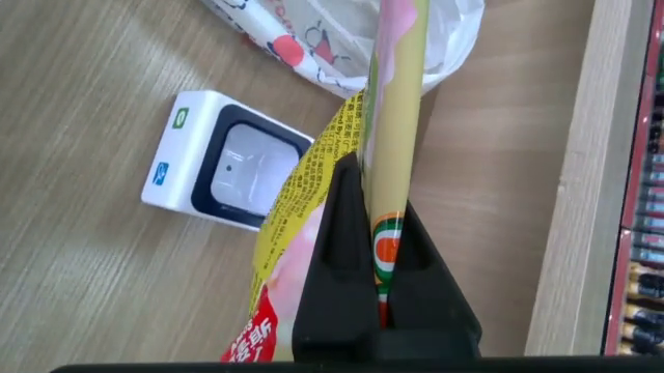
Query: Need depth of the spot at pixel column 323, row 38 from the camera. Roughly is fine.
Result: 39 centimetres from the camera.
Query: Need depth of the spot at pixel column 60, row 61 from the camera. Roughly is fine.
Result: 23 centimetres from the camera.
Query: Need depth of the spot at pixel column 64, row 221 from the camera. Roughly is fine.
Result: 24 centimetres from the camera.
